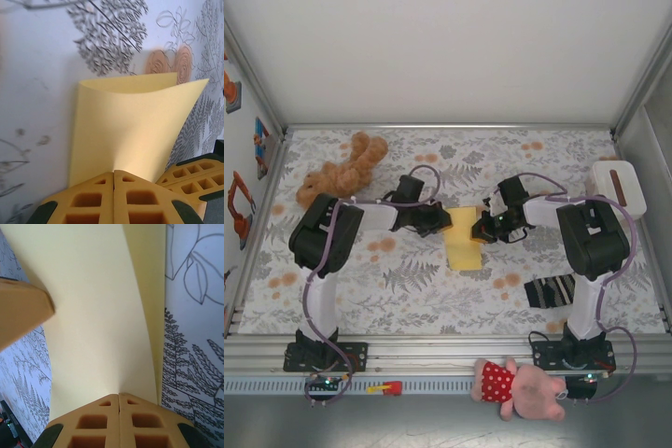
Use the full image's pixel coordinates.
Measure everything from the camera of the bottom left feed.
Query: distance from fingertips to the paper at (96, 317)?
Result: Around 4.5 centimeters
